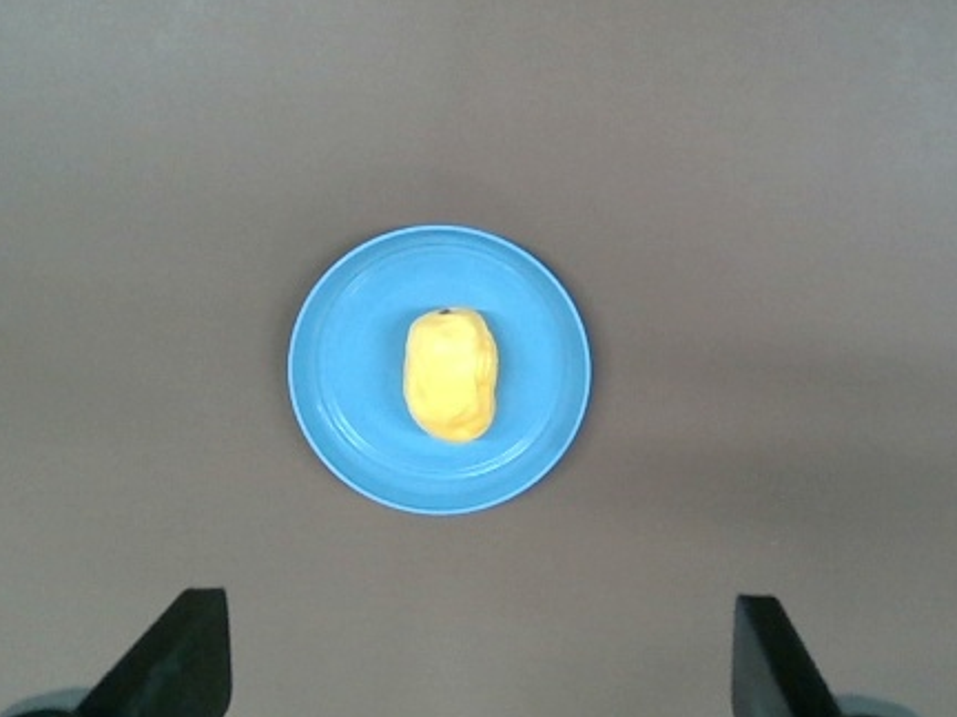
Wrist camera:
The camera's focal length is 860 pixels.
In terms of actual size, which is smaller: the light-blue plate @ (399, 275) or the yellow potato @ (448, 368)?

yellow potato

What displacement of the yellow potato @ (448, 368), in camera-frame left/right, up/down and forward/back, would make it coincide with the light-blue plate @ (399, 275)? Answer in m.

0.036 left; 0.059 up; 0.033 forward

